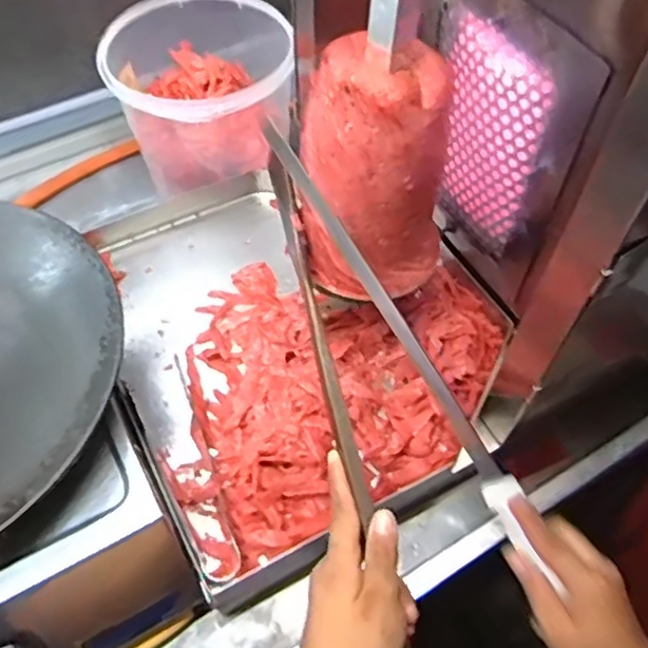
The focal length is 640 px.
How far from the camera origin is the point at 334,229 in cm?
51.0

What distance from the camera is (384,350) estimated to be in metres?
0.632

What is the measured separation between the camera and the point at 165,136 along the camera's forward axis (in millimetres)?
719

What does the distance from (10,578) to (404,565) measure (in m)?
0.313

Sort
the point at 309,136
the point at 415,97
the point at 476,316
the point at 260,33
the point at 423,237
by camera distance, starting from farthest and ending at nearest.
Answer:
the point at 260,33
the point at 476,316
the point at 423,237
the point at 309,136
the point at 415,97

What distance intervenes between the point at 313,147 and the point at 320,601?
0.324m

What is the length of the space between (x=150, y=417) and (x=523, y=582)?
14.09 inches

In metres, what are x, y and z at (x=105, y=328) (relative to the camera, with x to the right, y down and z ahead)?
(-0.171, 0.004, 0.503)

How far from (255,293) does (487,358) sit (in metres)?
0.248

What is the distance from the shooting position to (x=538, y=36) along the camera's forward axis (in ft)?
1.427

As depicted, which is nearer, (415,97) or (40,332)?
(415,97)

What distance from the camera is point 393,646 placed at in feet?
1.342

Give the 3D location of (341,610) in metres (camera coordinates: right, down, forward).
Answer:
(0.011, 0.188, 0.422)

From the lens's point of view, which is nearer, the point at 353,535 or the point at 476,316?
the point at 353,535

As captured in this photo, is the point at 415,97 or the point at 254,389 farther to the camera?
the point at 254,389

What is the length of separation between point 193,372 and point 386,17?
368 millimetres

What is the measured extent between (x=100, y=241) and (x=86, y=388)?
278 millimetres

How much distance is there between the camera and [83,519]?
478mm

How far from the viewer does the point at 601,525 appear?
810 millimetres

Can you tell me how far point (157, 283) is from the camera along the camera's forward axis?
2.268 feet

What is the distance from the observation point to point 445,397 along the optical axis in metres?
0.517

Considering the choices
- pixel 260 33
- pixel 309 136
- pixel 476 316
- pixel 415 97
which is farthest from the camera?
pixel 260 33

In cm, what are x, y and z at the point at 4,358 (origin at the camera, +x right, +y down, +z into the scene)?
(-25.1, 2.7, 50.6)
